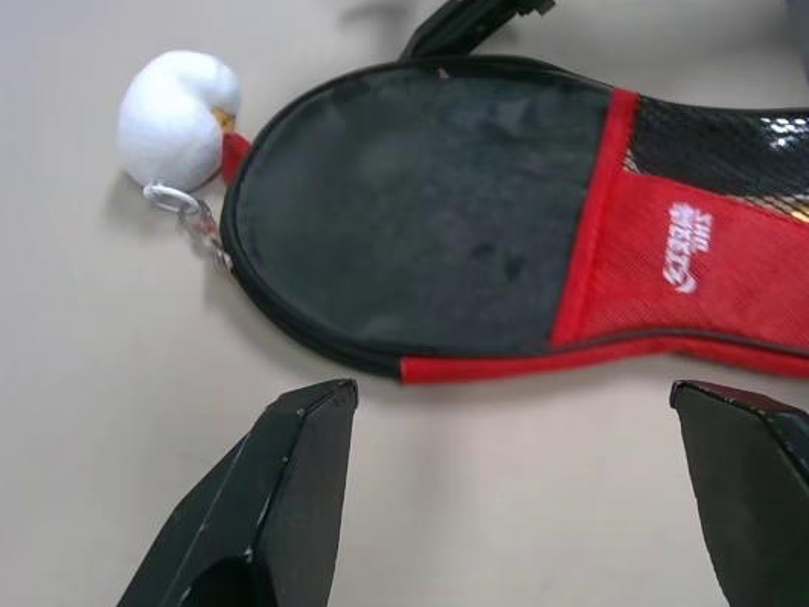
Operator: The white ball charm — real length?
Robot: 2.2 in
